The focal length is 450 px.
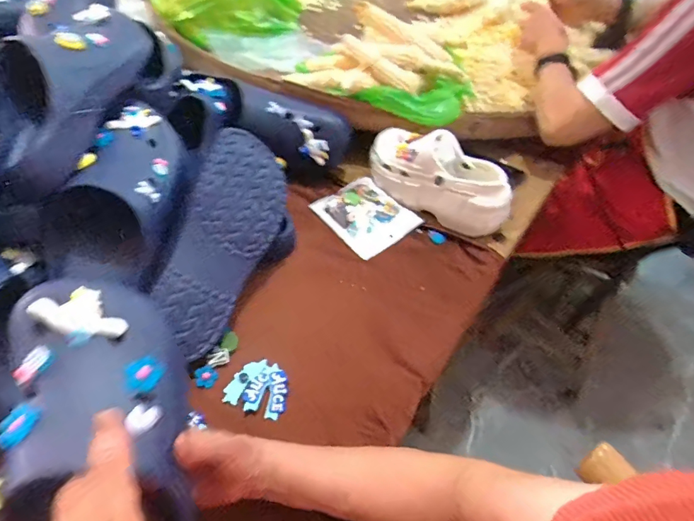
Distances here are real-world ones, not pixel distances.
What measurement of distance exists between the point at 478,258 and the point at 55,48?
1.918ft

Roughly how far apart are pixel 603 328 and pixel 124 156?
4.475 ft

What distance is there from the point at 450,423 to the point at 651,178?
71.9 cm

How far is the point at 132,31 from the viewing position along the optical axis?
1.922 ft

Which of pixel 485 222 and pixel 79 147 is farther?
pixel 485 222

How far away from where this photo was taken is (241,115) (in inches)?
27.35

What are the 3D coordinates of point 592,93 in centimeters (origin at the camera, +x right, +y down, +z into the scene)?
(38.6, -26.2, 70.9)

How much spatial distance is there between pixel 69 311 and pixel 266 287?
0.293 m

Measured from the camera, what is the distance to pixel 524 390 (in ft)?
3.897

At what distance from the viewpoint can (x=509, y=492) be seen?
358 mm

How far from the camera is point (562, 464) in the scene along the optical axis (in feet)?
3.636

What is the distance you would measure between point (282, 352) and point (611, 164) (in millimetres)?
651

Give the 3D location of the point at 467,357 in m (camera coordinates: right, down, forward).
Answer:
(0.320, 0.259, 1.199)

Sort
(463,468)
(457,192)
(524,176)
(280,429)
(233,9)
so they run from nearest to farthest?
(463,468) → (280,429) → (457,192) → (524,176) → (233,9)

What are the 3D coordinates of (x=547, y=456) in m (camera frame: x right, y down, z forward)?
(0.497, 0.485, 1.117)

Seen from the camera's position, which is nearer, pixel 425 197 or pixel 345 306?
pixel 345 306

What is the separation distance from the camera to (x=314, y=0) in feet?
4.104

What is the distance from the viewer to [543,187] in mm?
824

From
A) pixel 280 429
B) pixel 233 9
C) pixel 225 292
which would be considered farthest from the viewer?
pixel 233 9

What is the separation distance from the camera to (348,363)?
0.540 m

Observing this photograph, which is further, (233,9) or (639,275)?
(639,275)

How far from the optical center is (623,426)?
1.266 metres

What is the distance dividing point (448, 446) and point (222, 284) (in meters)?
0.840
